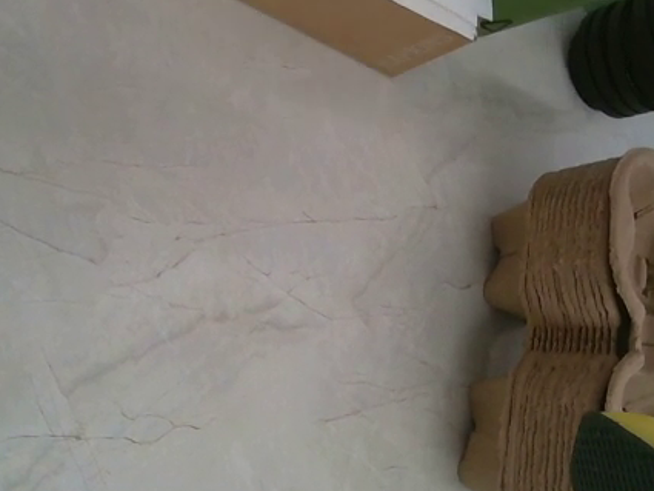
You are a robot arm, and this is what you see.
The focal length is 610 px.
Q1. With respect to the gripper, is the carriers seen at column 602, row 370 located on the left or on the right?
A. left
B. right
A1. B.

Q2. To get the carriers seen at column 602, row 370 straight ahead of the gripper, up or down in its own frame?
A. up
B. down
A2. B.

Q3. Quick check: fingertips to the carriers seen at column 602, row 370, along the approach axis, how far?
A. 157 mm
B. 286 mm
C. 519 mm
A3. A.

